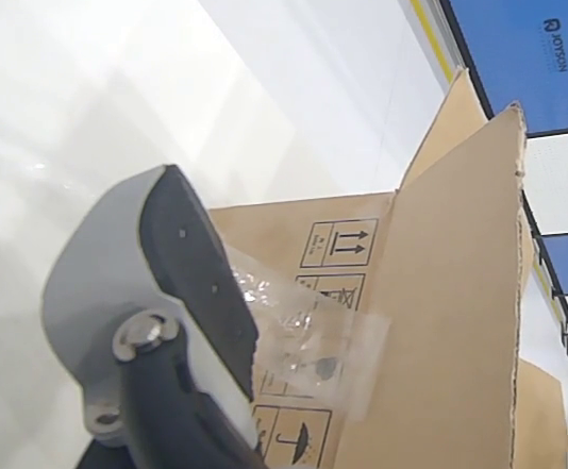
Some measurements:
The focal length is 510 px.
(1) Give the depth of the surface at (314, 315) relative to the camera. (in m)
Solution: 0.277 metres
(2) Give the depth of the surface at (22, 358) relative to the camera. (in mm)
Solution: 318 millimetres
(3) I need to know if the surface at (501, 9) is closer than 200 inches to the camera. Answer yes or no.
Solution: Yes
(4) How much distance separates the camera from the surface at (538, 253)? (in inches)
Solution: 175.5 inches
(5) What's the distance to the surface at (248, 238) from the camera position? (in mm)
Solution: 363 millimetres
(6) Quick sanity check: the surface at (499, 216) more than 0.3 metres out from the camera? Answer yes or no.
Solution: No
